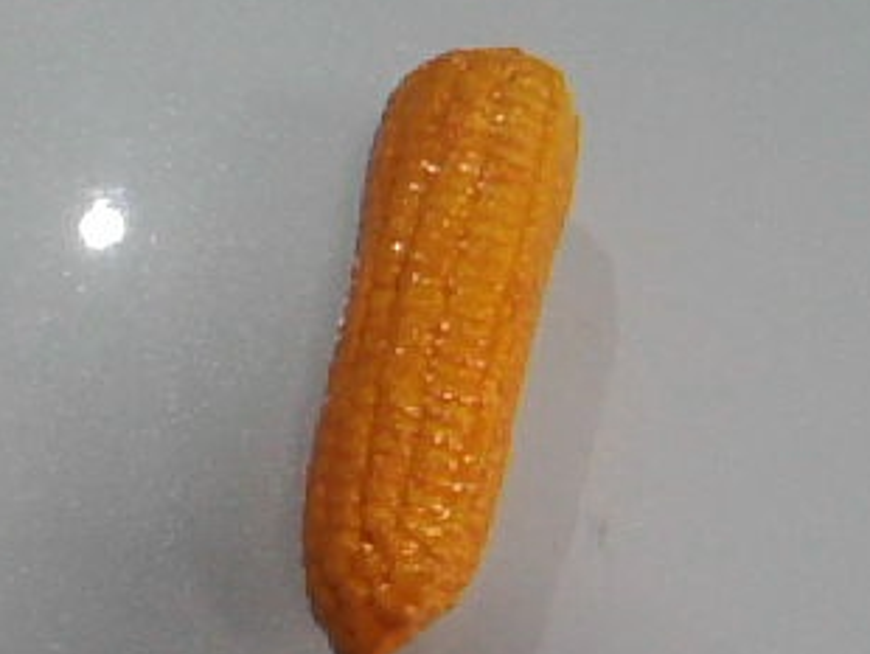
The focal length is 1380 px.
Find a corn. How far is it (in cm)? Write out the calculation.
Position in the image: (472, 155)
Edge pixels: (337, 339), (521, 376)
Size in pixels = √((521 − 337)² + (376 − 339)²) = 188 px
Physical size ≈ 3.8 cm
Distance from the camera = focal length × physical size / size in pixels = 1380 × 3.8 / 188 = 27.9 cm
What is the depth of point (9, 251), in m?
0.335
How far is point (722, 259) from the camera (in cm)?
31.8
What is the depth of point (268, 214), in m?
0.332
